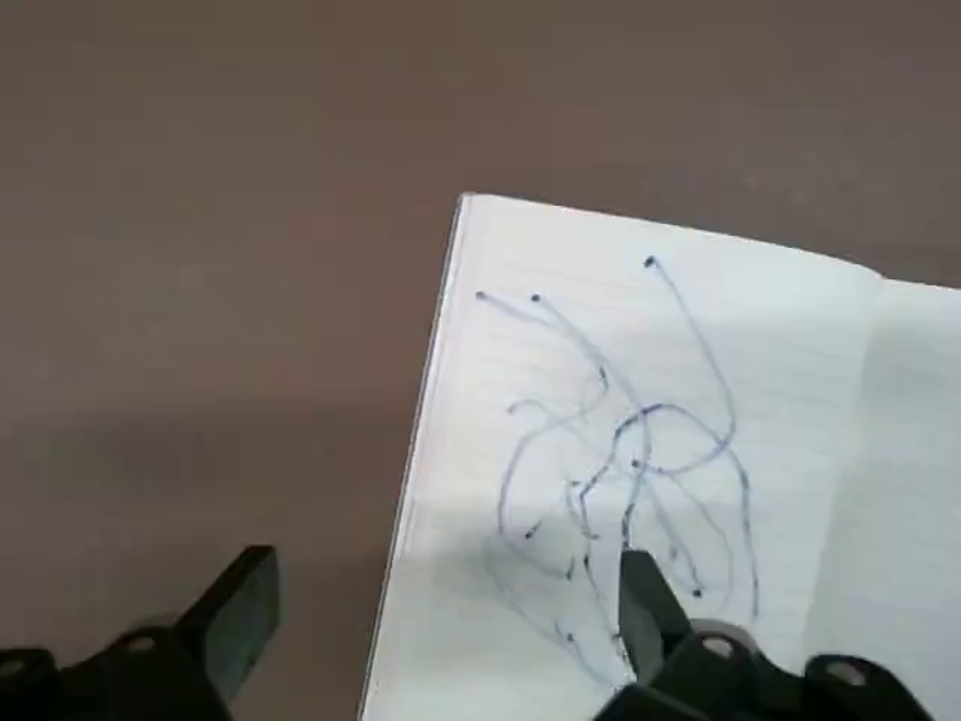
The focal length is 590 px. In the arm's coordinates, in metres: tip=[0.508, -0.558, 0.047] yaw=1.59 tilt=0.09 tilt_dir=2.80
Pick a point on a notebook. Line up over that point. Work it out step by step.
Notebook: at (732, 406)
Going straight down, the gripper lands at: (457, 509)
Gap right in the picture ≈ 0.093 m
Gap up in the picture ≈ 0.036 m
Picture right, in the arm's axes = (cos(yaw), sin(yaw)) = (cos(1.59), sin(1.59)) = (-0.019, 1.000)
Picture up, in the arm's axes = (-sin(yaw), cos(yaw)) = (-1.000, -0.019)
Move = gap right · picture right + gap up · picture up = 0.093 · (-0.019, 1.000) + 0.036 · (-1.000, -0.019) = (-0.038, 0.092) m
New position = tip + move = (0.508, -0.558) + (-0.038, 0.092) = (0.470, -0.466) m
Distance to move = √((-0.038)² + 0.092²) = 0.100 m
Lined up before moving (within 0.02 m)? 0.100 ≥ 0.02, so no
